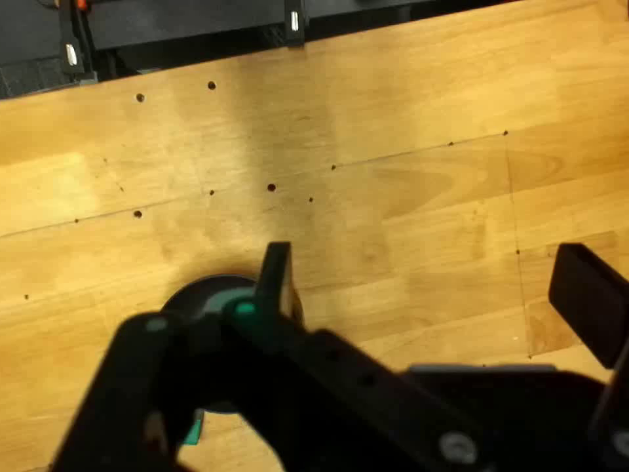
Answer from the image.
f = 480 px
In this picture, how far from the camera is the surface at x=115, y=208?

The surface at x=115, y=208 sits about 23.1 in away.

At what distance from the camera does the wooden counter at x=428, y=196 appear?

It's about 23.3 in away.

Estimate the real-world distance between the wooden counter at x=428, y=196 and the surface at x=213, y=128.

Looks like 10.7 in.

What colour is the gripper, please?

The gripper is black.

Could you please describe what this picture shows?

A dark robot gripper is seen from above over a wooden surface dotted with small holes, with a dark round object partly hidden behind the gripper and some black clamp-like parts along the top edge.

